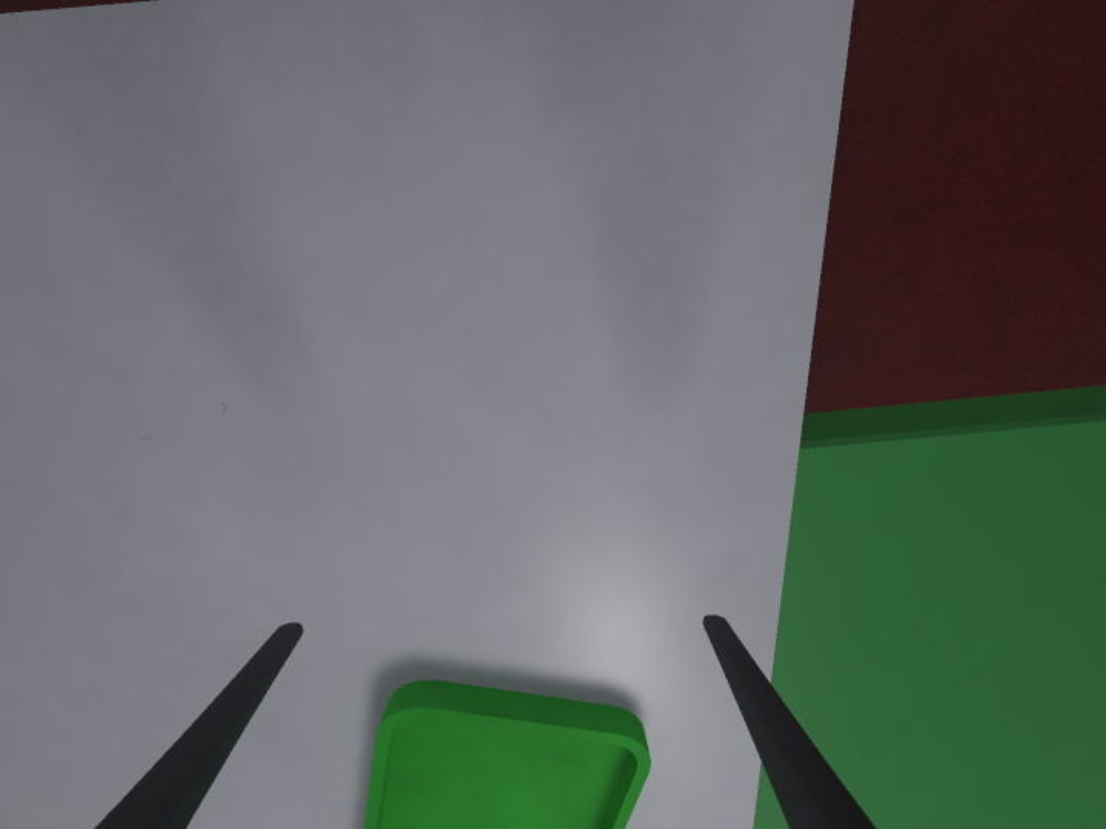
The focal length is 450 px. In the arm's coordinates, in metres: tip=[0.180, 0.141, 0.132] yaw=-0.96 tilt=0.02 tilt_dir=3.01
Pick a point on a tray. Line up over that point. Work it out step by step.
Tray: pixel (503, 763)
Going straight down, the gripper lands at: (516, 524)
Offset right in the image ≈ -0.009 m
Offset up in the image ≈ -0.127 m
Image right, in the arm's axes = (cos(yaw), sin(yaw)) = (cos(-0.96), sin(-0.96)) = (0.574, -0.819)
Image up, in the arm's axes = (-sin(yaw), cos(yaw)) = (0.819, 0.574)
Move = offset right × image right + offset up × image up = -0.009 × (0.574, -0.819) + (-0.127) × (0.819, 0.574) = (-0.109, -0.066) m
New position = tip + move = (0.180, 0.141) + (-0.109, -0.066) = (0.071, 0.075) m
Distance to move = √((-0.109)² + (-0.066)²) = 0.127 m
Lined up before moving (within 0.02 m)? 0.127 ≥ 0.02, so no
